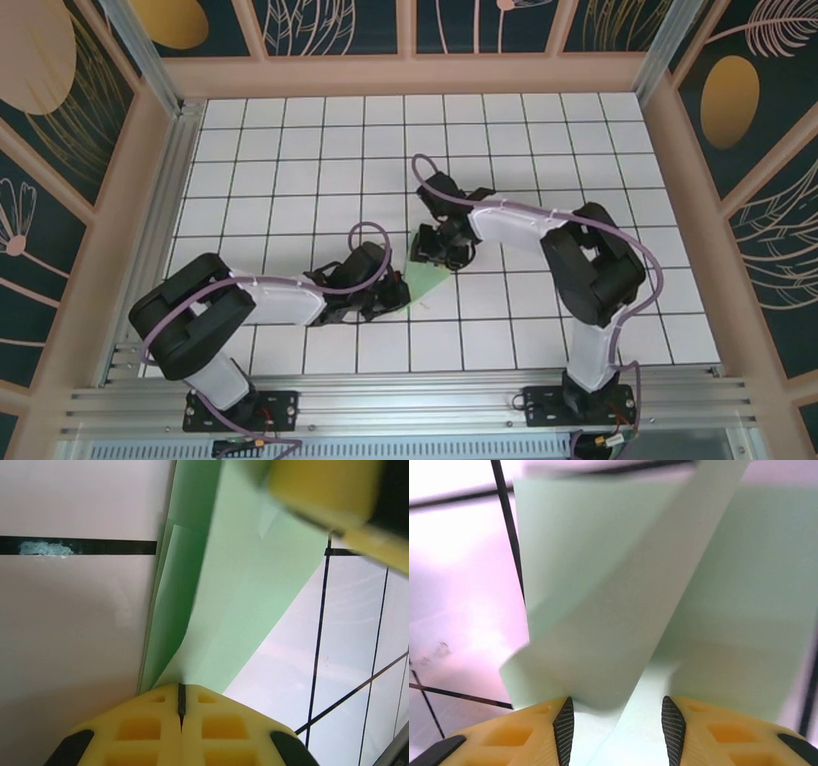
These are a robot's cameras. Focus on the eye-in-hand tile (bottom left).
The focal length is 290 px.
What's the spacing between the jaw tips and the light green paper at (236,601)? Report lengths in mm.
40
